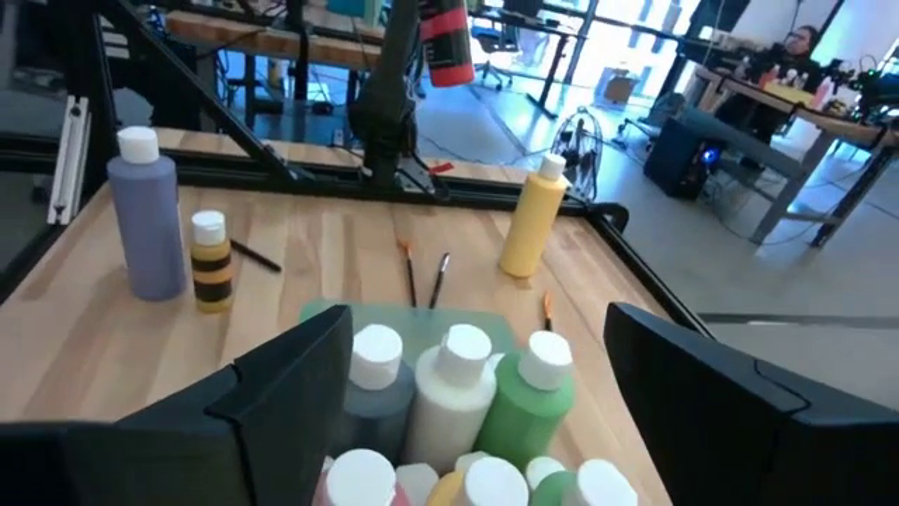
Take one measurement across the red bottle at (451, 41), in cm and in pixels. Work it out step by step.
Actual size ≈ 3.2 cm
Edges: (424, 44), (470, 40)
Size in pixels = √((470 - 424)² + (44 - 40)²) = 46 px
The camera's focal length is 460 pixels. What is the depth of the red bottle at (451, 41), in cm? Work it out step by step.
Depth = focal length × actual size / size in pixels = 460 × 3.2 / 46 = 32.0 cm
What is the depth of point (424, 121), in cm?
350.2
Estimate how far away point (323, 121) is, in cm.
267.3
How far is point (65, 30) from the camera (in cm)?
49.1
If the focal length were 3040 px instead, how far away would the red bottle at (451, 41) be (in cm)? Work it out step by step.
Depth = focal length × actual size / size in pixels = 3040 × 3.2 / 46 = 211.5 cm
